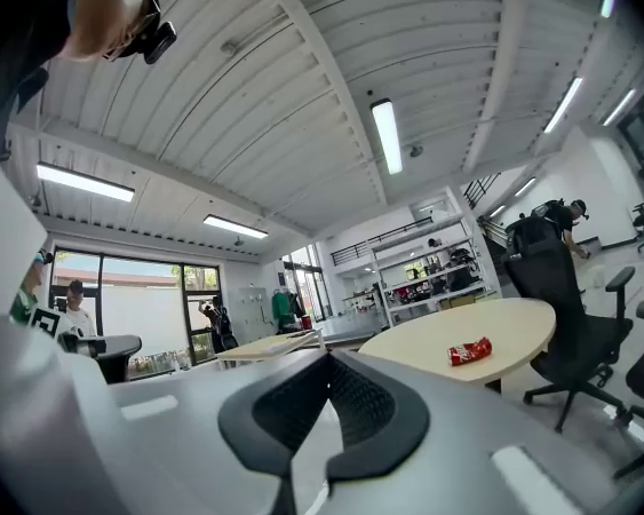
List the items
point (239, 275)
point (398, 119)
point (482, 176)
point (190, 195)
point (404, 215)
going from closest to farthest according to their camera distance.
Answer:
point (398, 119)
point (190, 195)
point (482, 176)
point (239, 275)
point (404, 215)

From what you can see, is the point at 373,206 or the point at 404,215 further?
the point at 404,215

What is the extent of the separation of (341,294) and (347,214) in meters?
2.567

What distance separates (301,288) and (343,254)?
1.680 m

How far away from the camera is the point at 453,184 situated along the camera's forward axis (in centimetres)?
274.7

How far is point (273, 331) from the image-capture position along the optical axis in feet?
12.823

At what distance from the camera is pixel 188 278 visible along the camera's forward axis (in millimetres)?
3183

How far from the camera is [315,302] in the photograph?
5.056 metres

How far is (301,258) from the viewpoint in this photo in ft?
16.866

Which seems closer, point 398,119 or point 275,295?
point 398,119

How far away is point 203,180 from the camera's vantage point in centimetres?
185.9

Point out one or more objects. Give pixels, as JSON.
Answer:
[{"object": "can", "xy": [469, 351]}]

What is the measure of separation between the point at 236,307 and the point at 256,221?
1815mm

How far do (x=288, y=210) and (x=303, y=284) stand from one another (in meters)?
2.591

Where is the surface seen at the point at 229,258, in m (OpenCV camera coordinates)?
(-2.235, 0.000, 3.924)

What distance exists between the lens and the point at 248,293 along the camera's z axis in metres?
3.644

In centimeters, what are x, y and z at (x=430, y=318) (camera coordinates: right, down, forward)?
(72.8, 41.0, 99.2)

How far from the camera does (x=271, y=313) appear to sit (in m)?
4.136
